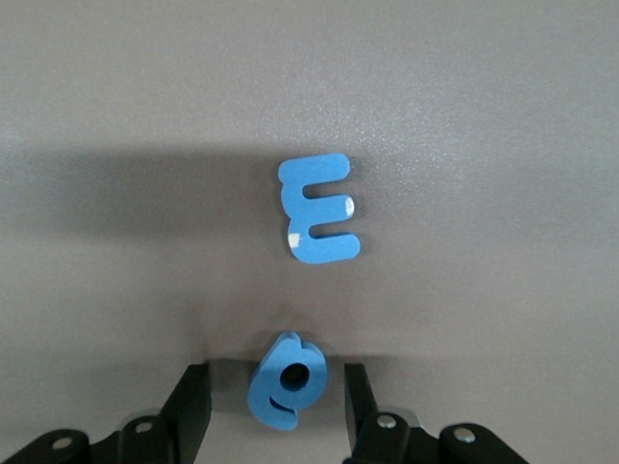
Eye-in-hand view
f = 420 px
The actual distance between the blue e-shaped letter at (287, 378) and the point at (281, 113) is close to 0.096 m.
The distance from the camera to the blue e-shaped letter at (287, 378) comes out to 0.156 m.
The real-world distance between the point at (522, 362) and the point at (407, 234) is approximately 0.067 m.
